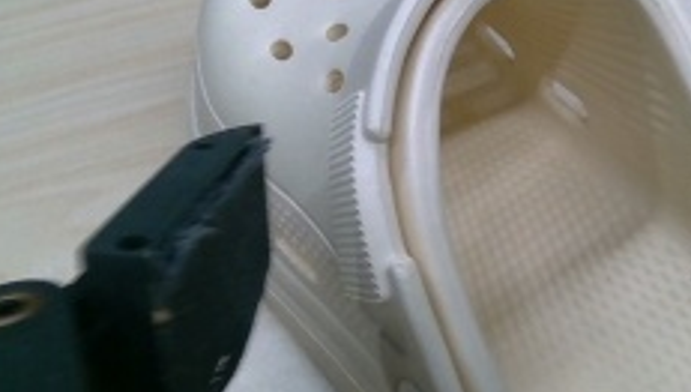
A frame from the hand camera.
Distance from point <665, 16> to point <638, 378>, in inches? 3.9 in
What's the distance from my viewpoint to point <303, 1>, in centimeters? 18.1 cm
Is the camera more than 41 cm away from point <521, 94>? no
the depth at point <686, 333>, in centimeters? 17.4 cm
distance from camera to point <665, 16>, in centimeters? 12.6 cm
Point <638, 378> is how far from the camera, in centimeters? 17.0 cm
